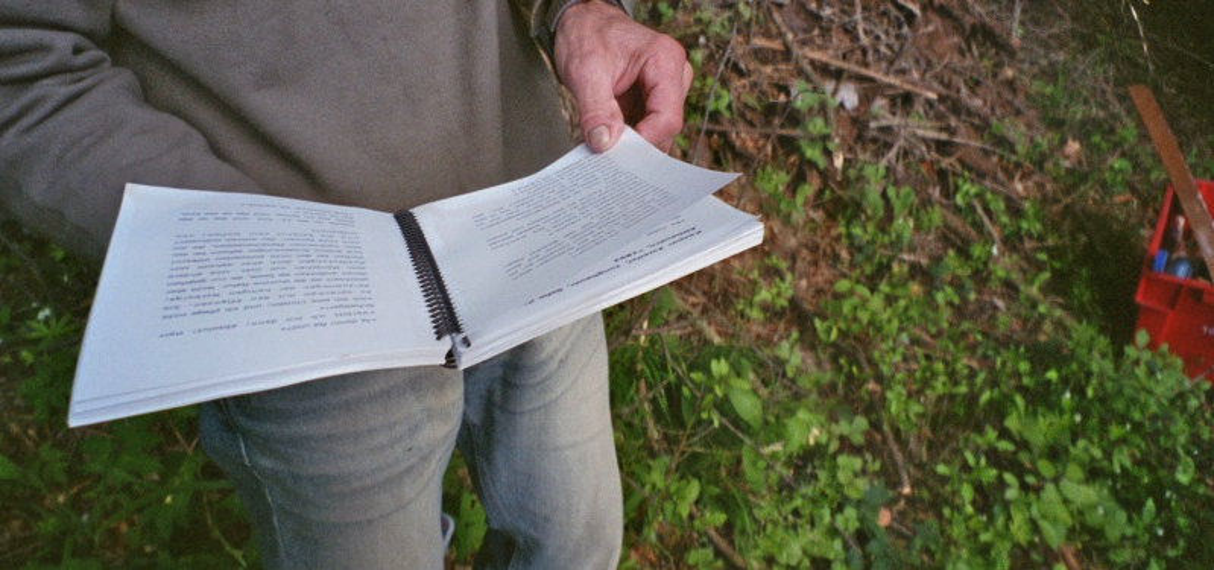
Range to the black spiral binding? It's 21.2 inches away.
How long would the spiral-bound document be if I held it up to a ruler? 16.4 inches end to end.
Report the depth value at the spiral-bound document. The camera is 20.3 inches from the spiral-bound document.
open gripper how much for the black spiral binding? About 0.6 inches, judging by the image.
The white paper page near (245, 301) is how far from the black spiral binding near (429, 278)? I'd say 4.8 inches.
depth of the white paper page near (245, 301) Estimated at 17.7 inches.
